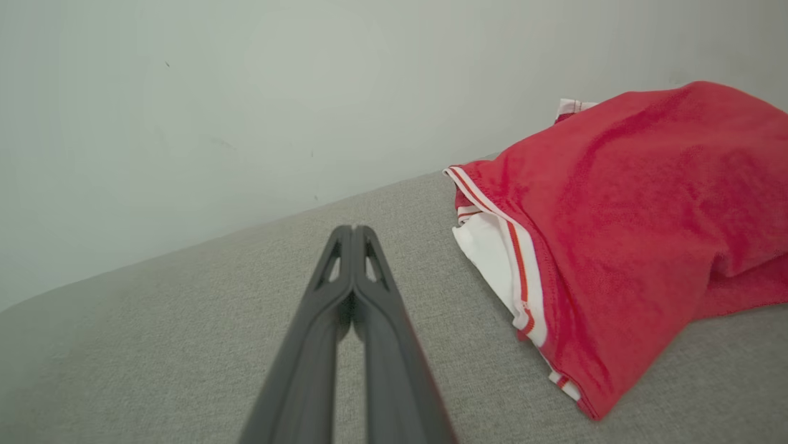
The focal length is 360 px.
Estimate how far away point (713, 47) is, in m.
0.64
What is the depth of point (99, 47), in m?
0.63
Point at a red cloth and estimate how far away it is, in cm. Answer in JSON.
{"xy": [656, 194], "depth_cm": 20.7}
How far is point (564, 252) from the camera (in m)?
0.20
